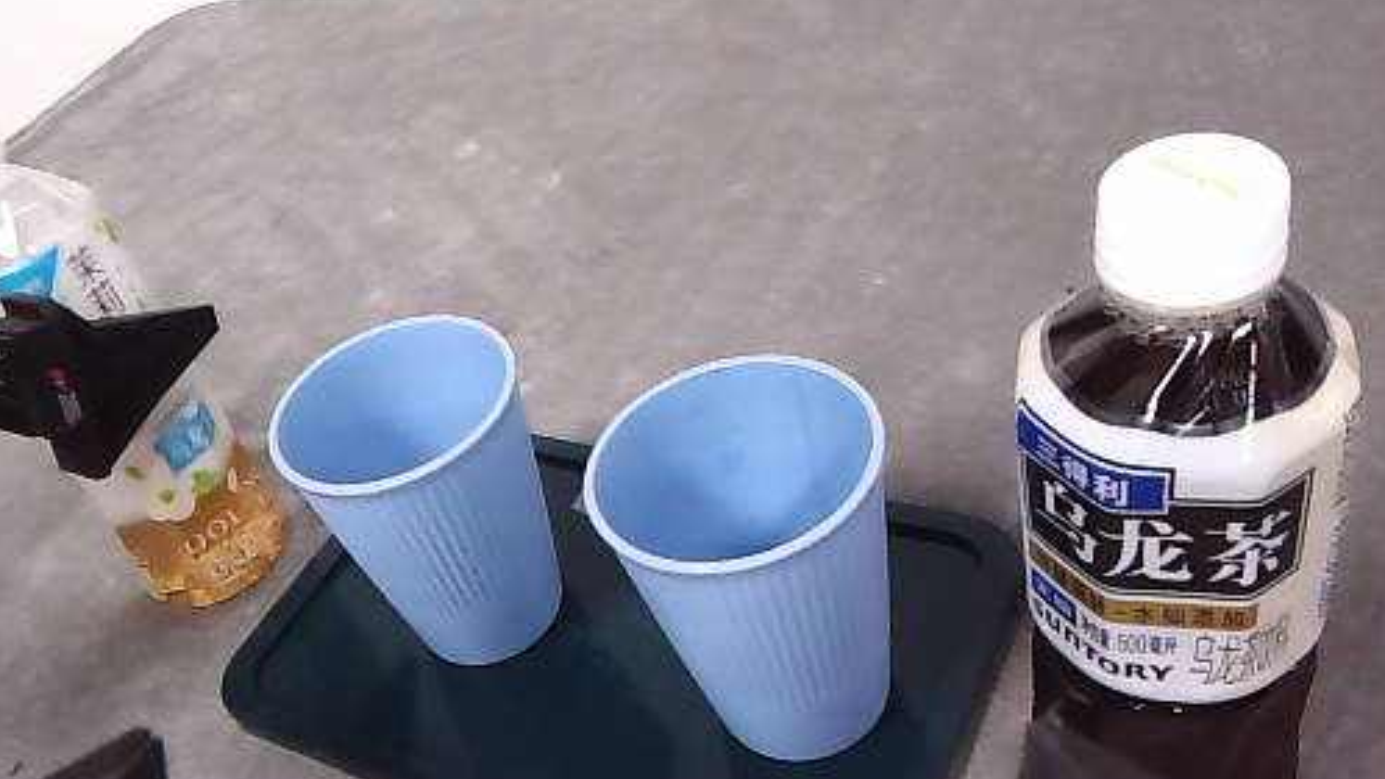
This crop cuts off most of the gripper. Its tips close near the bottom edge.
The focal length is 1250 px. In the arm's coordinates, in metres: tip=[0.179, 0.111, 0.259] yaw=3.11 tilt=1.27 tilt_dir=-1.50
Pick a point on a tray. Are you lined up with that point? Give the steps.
Tray: pixel (579, 747)
Going straight down, the gripper lands: below the picture
Offset right in the picture ≈ -0.075 m
Offset up in the picture ≈ 0.177 m
Picture right, in the arm's axes = (cos(yaw), sin(yaw)) = (cos(3.11), sin(3.11)) = (-1.000, 0.032)
Picture up, in the arm's axes = (-sin(yaw), cos(yaw)) = (-0.032, -1.000)
Move = offset right × picture right + offset up × picture up = -0.075 × (-1.000, 0.032) + 0.177 × (-0.032, -1.000) = (0.069, -0.179) m
Goal = tip + move = (0.179, 0.111) + (0.069, -0.179) = (0.248, -0.068) m
Length of the move = √(0.069² + (-0.179)²) = 0.192 m
Lined up (within 0.02 m)? 0.192 ≥ 0.02, so no
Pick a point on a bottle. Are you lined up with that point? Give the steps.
Bottle: pixel (1191, 385)
Going straight down, the gripper lands: below the picture
Offset right in the picture ≈ 0.090 m
Offset up in the picture ≈ 0.101 m
Picture right, in the arm's axes = (cos(yaw), sin(yaw)) = (cos(3.11), sin(3.11)) = (-1.000, 0.032)
Picture up, in the arm's axes = (-sin(yaw), cos(yaw)) = (-0.032, -1.000)
Move = offset right × picture right + offset up × picture up = 0.090 × (-1.000, 0.032) + 0.101 × (-0.032, -1.000) = (-0.093, -0.098) m
Goal = tip + move = (0.179, 0.111) + (-0.093, -0.098) = (0.086, 0.013) m
Length of the move = √((-0.093)² + (-0.098)²) = 0.135 m
Lined up (within 0.02 m)? 0.135 ≥ 0.02, so no
